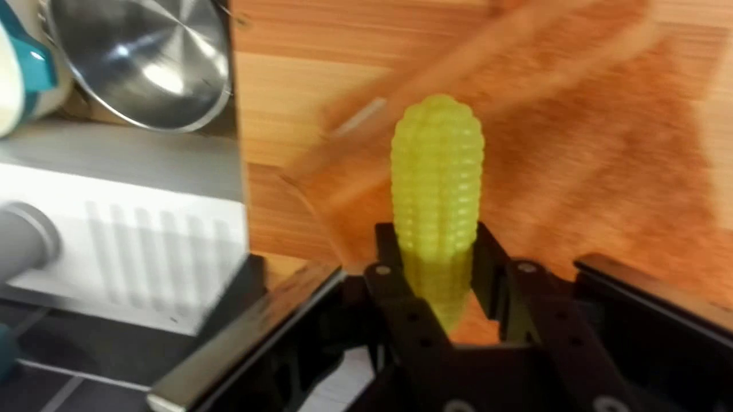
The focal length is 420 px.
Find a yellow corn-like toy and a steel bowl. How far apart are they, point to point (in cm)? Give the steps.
Yellow corn-like toy: pixel (438, 139), depth: about 12.7 cm
Steel bowl: pixel (144, 47), depth: about 31.1 cm
Gap across the image: about 21.0 cm
Depth gap = 31.1 - 12.7 = 18.4 cm
Distance = sqrt(gap across the image^2 + depth gap^2) = sqrt(21.0^2 + 18.4^2) = 27.9 cm
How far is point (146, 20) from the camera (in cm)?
30.6
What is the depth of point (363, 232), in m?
0.229
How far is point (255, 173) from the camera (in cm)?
25.0
